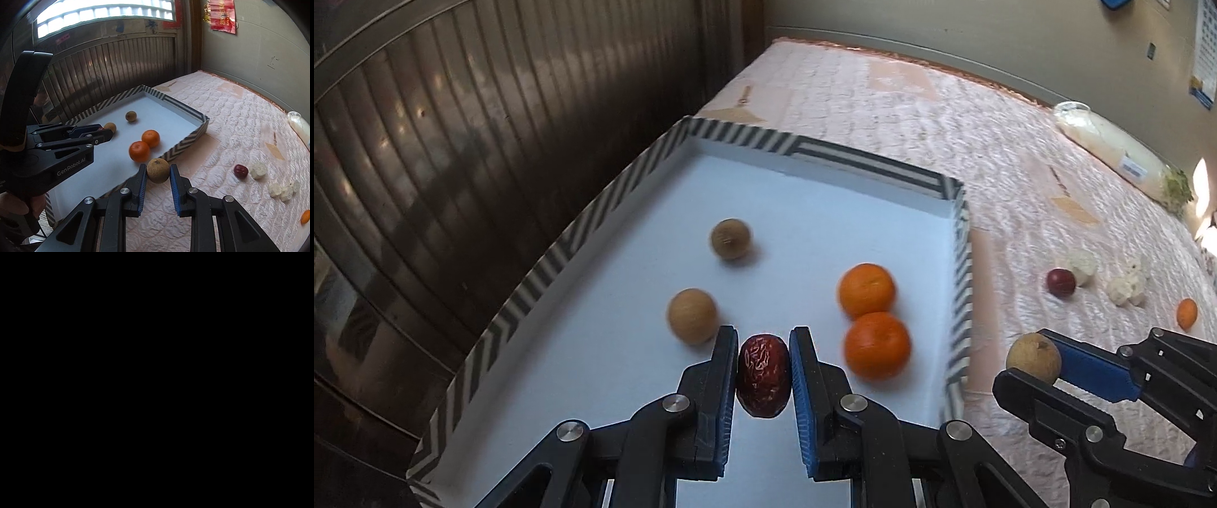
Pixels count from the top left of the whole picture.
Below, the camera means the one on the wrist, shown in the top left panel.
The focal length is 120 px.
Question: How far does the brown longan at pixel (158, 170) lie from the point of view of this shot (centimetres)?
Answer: 10.6 centimetres

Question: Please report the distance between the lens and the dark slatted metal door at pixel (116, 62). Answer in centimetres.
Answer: 36.0 centimetres

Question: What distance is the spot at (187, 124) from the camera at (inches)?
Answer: 9.7 inches

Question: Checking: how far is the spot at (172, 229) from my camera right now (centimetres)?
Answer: 11.8 centimetres

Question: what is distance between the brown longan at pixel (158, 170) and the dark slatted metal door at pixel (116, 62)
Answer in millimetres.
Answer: 425 millimetres

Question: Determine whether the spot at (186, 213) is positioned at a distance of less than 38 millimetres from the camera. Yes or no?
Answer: no

